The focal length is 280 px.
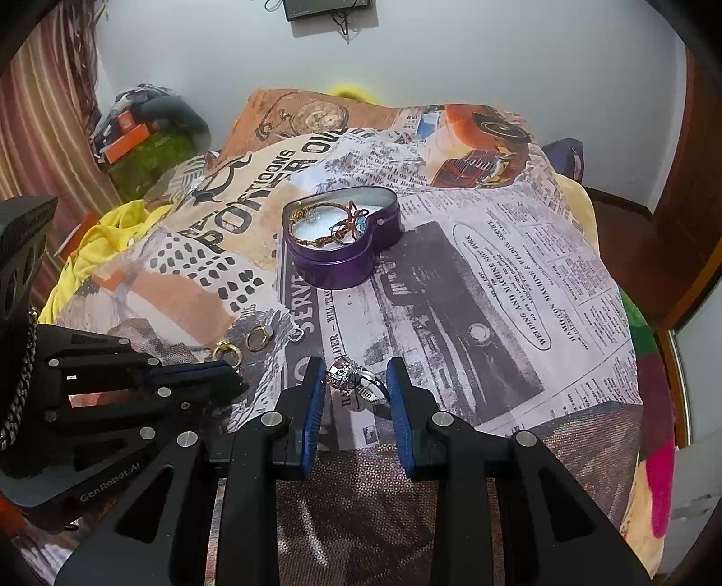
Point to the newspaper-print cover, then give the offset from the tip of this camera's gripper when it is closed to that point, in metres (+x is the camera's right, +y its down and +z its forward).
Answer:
[496,280], offset (0.101, -0.049, 0.049)

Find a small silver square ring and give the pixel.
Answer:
(296, 335)

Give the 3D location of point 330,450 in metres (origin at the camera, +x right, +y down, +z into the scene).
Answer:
(-0.011, 0.074, 0.121)

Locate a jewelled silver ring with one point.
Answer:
(361, 382)

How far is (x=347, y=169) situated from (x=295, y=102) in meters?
0.417

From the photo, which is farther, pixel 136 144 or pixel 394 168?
pixel 136 144

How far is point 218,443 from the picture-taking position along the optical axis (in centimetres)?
6.9

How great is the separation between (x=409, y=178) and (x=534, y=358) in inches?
9.69

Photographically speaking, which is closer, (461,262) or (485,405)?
(485,405)

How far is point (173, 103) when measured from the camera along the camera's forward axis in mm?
1047

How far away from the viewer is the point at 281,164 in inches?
13.35

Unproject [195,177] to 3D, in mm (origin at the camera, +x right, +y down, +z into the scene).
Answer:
(-588, -453, 858)

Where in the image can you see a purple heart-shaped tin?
[343, 266]

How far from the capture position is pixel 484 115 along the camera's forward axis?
0.512 m

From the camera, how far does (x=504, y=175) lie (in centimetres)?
31.4

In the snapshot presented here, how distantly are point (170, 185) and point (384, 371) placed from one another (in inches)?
46.19

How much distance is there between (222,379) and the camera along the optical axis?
135 mm

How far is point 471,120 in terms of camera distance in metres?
0.501

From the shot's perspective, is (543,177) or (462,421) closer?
(462,421)

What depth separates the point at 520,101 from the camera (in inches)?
36.08

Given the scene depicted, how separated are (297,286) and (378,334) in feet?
0.260
